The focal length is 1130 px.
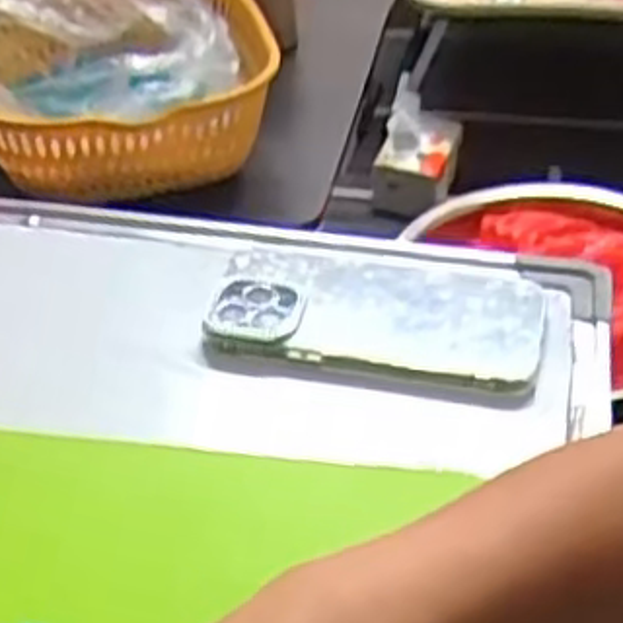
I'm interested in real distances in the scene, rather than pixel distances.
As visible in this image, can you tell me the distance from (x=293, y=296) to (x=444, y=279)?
0.08 metres

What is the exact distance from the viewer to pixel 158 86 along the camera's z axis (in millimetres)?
758

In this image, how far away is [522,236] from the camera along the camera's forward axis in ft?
4.08

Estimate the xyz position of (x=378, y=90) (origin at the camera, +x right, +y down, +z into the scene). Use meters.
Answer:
(0.096, -0.310, 1.655)

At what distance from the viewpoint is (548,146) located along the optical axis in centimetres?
162.0

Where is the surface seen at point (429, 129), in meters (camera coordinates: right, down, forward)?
(0.147, -0.223, 1.439)

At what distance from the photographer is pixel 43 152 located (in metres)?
0.75

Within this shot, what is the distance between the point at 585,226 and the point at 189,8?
571mm

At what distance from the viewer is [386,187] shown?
4.734 feet

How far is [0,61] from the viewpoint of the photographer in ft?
2.82

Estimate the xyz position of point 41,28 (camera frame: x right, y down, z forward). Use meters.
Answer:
(-0.189, -0.197, 0.836)

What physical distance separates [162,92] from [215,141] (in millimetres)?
46

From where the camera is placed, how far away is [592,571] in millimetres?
364

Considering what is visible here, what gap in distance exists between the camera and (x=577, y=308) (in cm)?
58.4

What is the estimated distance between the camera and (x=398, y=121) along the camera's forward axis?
142.4 centimetres
